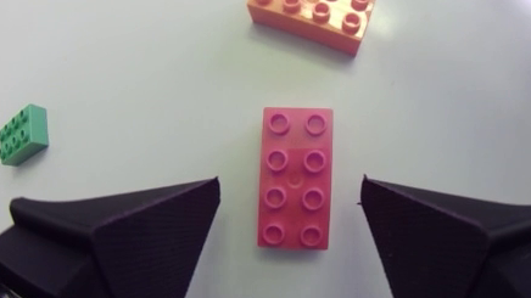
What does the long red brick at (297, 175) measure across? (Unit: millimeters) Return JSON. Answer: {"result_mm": 30}
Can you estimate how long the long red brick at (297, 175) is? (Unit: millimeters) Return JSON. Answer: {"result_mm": 62}
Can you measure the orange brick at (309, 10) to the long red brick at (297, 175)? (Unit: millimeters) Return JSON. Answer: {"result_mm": 81}
